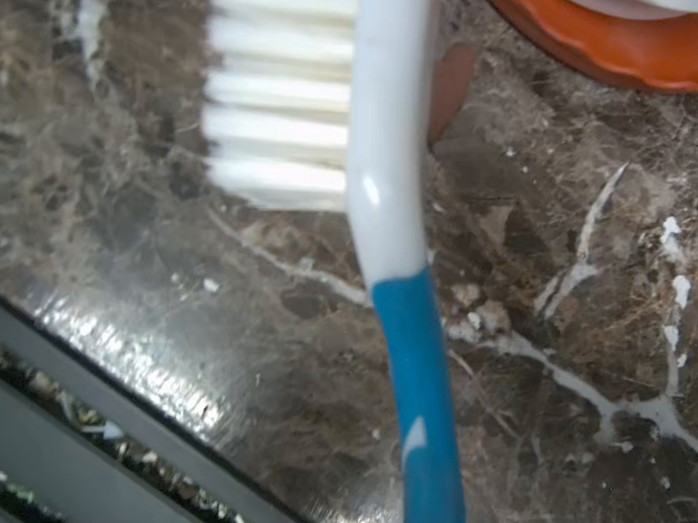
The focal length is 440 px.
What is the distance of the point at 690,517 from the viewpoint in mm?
154

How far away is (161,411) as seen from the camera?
157mm

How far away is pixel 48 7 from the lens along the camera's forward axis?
0.548 ft

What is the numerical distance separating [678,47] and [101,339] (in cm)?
23.6

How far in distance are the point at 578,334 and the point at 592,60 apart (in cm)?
9.8

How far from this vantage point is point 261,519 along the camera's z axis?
153 mm

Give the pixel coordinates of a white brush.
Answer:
(392,96)

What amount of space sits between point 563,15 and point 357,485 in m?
0.180

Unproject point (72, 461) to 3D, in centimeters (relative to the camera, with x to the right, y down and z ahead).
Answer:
(-8.7, 6.1, 15.6)

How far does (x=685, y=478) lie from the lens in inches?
6.11

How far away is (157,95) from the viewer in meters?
0.165

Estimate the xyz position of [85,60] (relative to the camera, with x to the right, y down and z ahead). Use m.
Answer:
(-0.083, -0.060, 0.166)

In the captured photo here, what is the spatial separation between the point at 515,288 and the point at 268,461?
10.7 centimetres

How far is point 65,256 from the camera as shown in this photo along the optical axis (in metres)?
0.160

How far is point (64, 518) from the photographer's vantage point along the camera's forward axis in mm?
155
